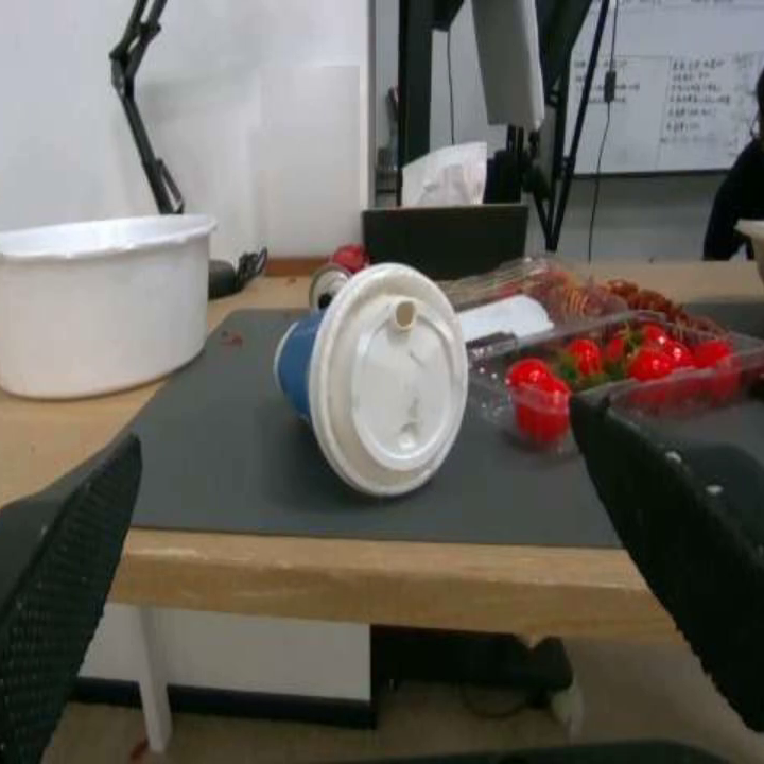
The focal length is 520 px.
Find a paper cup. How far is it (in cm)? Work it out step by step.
Pixel: (371, 376)
Edge pixels: (312, 428), (462, 334)
Apparent size = √((462 − 312)² + (428 − 334)²) = 177 px
Real size ≈ 8.8 cm
Depth = focal length × real size / apparent size = 520 × 8.8 / 177 = 25.9 cm
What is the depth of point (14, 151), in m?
0.88
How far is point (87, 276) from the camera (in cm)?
37.4
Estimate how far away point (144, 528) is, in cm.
26.0
